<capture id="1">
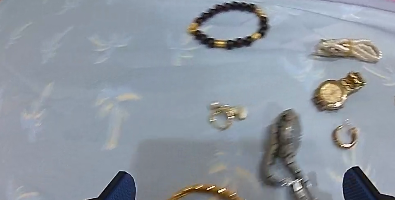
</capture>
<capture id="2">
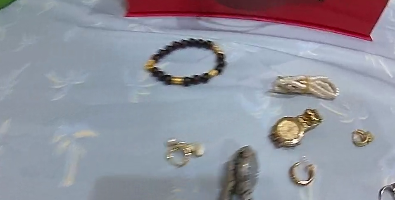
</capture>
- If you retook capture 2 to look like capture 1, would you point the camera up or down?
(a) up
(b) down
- b
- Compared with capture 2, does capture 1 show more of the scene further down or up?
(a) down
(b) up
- a
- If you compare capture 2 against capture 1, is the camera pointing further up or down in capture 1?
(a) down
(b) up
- a
